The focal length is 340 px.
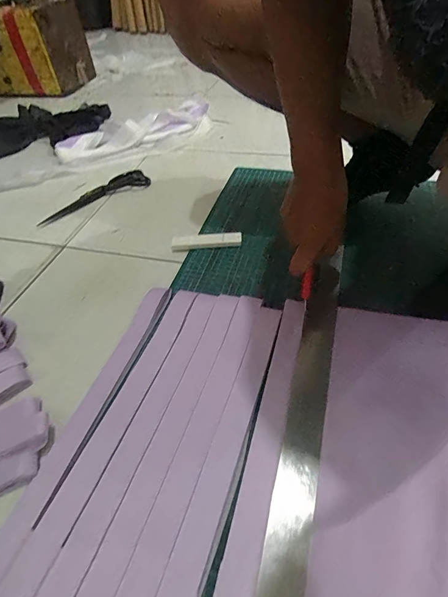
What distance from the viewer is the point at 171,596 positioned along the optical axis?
0.260 metres

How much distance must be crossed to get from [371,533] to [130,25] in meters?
2.543

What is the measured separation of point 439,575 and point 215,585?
0.568 ft

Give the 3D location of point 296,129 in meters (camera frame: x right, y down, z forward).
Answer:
(0.085, -0.197, 0.402)

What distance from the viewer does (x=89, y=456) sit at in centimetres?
33.9

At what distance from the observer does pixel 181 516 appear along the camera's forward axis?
0.973 feet

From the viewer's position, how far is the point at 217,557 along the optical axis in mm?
276

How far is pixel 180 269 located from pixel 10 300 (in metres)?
0.257

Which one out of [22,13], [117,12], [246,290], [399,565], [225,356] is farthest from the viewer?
[117,12]

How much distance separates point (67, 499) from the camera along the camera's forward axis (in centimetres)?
31.3

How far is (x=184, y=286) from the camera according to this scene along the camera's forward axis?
1.684ft

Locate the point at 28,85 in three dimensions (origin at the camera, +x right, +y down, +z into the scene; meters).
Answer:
(-0.662, -0.723, 1.190)

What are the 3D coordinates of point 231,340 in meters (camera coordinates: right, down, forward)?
(0.010, 0.053, 0.423)

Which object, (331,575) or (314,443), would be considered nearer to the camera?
(331,575)

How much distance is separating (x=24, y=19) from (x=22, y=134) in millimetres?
468

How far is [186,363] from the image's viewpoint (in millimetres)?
404

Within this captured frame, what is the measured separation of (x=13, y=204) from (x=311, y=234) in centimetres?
62.4

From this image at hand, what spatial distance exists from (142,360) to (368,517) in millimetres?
282

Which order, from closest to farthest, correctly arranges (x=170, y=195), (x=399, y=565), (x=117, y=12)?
(x=399, y=565)
(x=170, y=195)
(x=117, y=12)

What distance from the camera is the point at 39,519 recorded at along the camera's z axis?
0.303 m

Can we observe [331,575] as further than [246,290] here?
No

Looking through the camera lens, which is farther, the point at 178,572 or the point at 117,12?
the point at 117,12

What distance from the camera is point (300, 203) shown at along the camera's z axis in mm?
429
